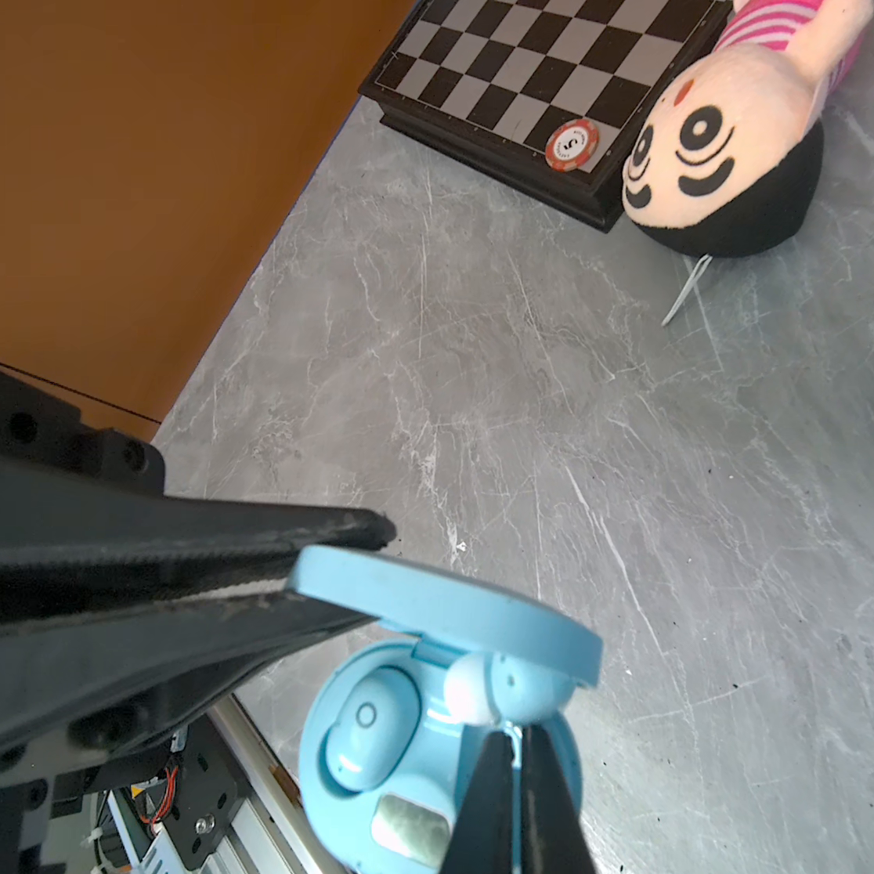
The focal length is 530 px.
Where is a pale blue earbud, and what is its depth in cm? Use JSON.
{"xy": [372, 729], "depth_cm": 10.1}
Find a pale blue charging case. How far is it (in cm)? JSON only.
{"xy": [383, 827], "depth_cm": 10.1}
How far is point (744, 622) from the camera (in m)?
0.287
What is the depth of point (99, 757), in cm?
10.7
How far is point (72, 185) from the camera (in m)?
0.485
